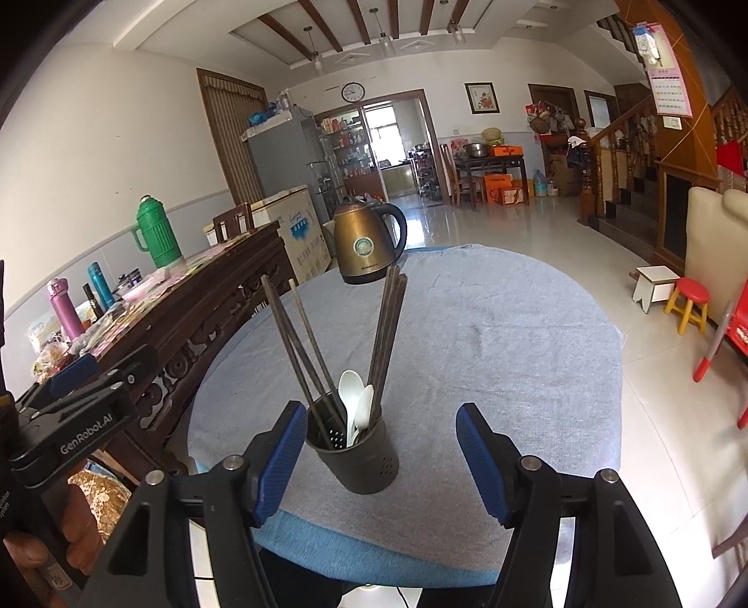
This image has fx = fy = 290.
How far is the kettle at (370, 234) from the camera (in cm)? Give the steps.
Real span ≈ 21.0 cm
Edges: (370, 205), (370, 282)
Span in the image = 282 - 205 = 77 px
Depth = focal length * real span / span in the image = 290 * 21.0 / 77 = 79.1 cm
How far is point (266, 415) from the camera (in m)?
0.433
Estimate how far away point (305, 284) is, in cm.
89.0
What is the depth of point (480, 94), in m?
3.246
